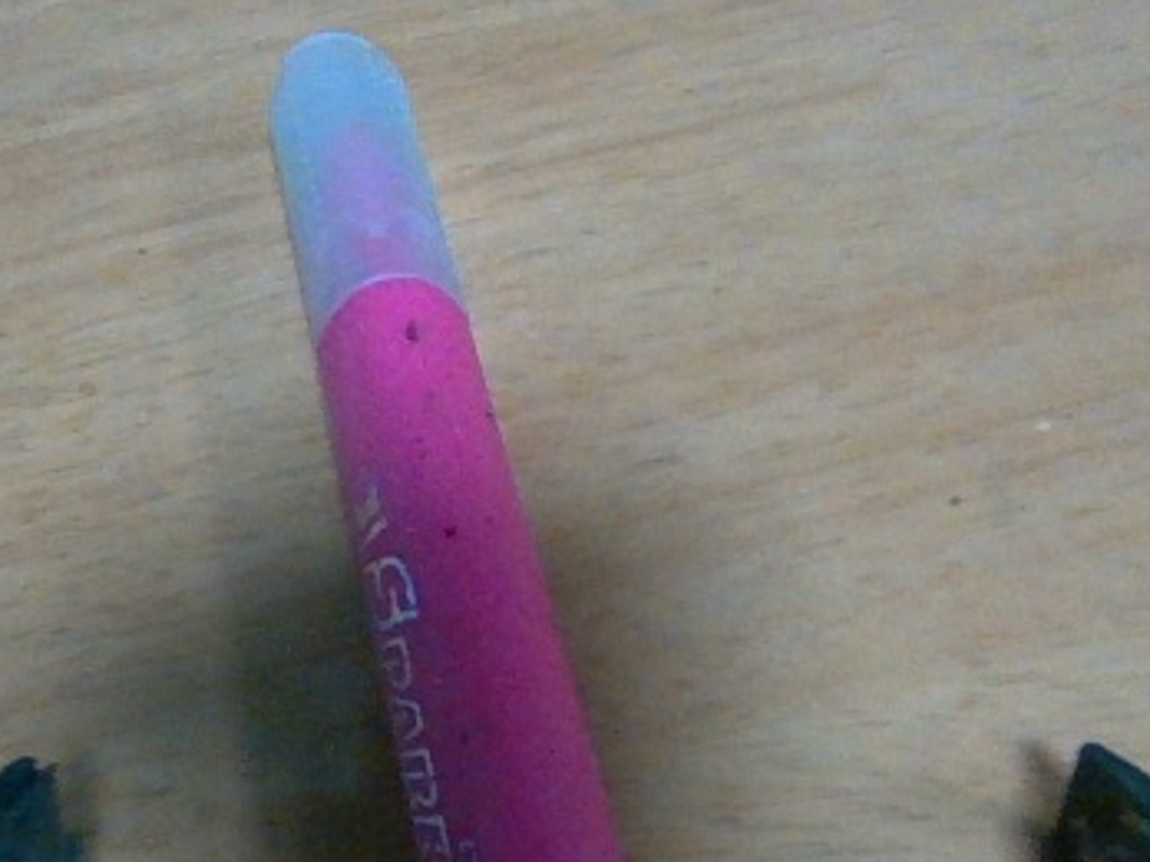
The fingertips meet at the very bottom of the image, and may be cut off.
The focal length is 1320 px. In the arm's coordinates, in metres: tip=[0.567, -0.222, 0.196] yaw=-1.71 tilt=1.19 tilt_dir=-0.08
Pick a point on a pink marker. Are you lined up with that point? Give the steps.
Pink marker: pixel (467, 734)
Going straight down, the gripper lands at: (530, 834)
Error right in the picture ≈ -0.004 m
Error up in the picture ≈ 0.007 m
Picture right, in the arm's axes = (cos(yaw), sin(yaw)) = (cos(-1.71), sin(-1.71)) = (-0.139, -0.990)
Picture up, in the arm's axes = (-sin(yaw), cos(yaw)) = (0.990, -0.139)
Move = error right × picture right + error up × picture up = -0.004 × (-0.139, -0.990) + 0.007 × (0.990, -0.139) = (0.007, 0.003) m
New position = tip + move = (0.567, -0.222) + (0.007, 0.003) = (0.574, -0.219) m
Length of the move = √(0.007² + 0.003²) = 0.008 m
Lined up (within 0.02 m)? 0.008 < 0.02, so yes
